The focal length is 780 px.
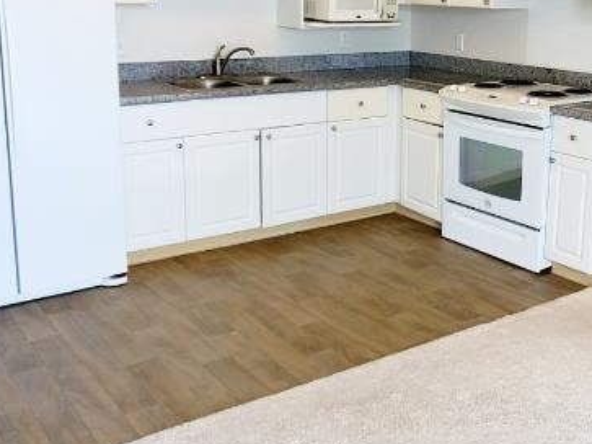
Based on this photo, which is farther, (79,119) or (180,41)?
(180,41)

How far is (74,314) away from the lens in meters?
3.70

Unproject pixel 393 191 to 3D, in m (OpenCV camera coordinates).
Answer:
(0.65, -0.21, 4.94)

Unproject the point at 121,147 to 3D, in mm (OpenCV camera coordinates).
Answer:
(-834, -383, 3930)

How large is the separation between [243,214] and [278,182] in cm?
27

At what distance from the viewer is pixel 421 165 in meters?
4.68

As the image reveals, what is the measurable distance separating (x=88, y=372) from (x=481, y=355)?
1.54 metres

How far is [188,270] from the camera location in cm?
420

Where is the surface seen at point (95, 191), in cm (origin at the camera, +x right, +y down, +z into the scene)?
(-92, -16, 381)

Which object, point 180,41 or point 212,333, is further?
point 180,41

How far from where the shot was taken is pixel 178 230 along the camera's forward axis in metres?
4.29

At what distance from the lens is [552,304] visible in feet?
11.8

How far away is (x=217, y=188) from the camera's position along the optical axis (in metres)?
4.33

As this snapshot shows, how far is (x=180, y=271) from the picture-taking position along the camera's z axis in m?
4.18

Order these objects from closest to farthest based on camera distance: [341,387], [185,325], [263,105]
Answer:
[341,387], [185,325], [263,105]

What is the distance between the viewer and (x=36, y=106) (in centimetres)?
357

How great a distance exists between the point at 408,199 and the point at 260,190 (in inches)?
39.2

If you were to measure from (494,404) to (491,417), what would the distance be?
9 cm

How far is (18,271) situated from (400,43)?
3.00 m

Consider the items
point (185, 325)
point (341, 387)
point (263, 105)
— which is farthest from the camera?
point (263, 105)

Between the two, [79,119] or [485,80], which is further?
[485,80]

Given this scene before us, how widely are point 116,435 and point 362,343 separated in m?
1.05

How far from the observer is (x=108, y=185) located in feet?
12.6
